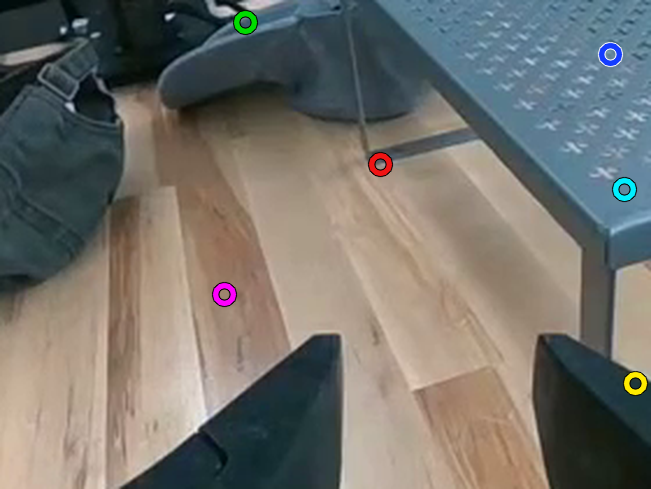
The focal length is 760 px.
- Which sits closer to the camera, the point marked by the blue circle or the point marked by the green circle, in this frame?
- Weighing the point marked by the blue circle against the point marked by the green circle for camera distance, the nearer is the point marked by the blue circle.
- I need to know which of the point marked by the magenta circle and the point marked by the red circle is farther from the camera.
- Of the point marked by the magenta circle and the point marked by the red circle, the camera is farther from the point marked by the red circle.
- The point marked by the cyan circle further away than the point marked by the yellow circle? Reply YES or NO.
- YES
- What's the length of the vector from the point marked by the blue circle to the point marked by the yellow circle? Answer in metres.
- distance from the point marked by the blue circle to the point marked by the yellow circle is roughly 0.192 meters
